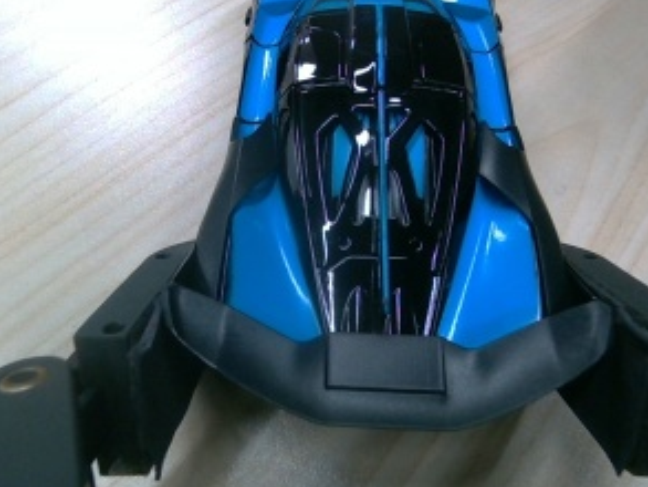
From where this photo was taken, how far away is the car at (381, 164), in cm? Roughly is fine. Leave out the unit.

7

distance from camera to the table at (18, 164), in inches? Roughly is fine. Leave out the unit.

5

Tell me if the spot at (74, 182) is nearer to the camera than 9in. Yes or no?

Yes

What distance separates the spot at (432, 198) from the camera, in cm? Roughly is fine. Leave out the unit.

7

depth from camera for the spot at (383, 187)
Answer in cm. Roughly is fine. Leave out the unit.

7

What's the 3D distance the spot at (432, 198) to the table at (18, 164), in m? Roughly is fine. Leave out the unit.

0.11

